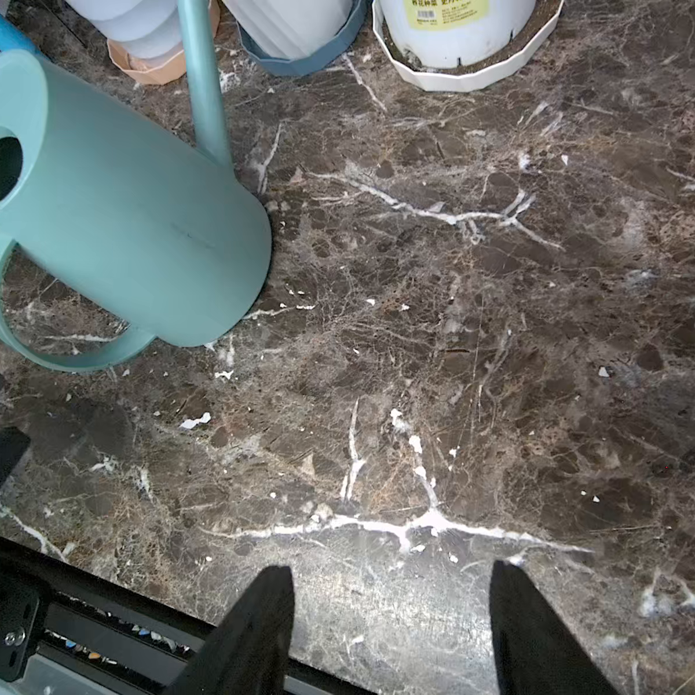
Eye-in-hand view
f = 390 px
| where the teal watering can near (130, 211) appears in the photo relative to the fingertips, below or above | Above |
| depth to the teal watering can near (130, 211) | 24.1 centimetres |
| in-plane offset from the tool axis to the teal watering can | Left by 16.0 centimetres; up by 5.6 centimetres |
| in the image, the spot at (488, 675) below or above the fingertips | Below |
